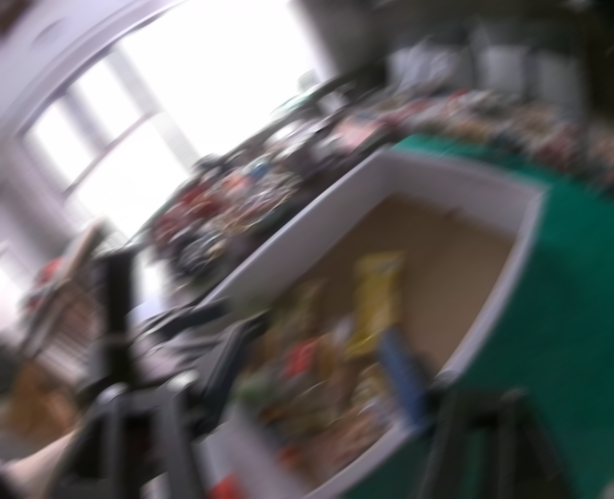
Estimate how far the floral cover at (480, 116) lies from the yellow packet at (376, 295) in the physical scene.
My estimate is 0.885m.
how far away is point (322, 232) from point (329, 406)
It's about 0.278m.
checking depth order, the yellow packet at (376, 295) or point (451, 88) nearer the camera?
Going with the yellow packet at (376, 295).
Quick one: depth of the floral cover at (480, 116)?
Somewhere near 0.713m.
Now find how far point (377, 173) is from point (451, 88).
roughly 0.974m
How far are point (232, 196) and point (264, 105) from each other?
Roughly 2.367m in a straight line.
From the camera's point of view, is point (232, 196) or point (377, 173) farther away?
It would be point (232, 196).
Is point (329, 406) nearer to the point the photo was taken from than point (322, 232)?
Yes
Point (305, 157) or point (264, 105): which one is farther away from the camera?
I'd go with point (264, 105).
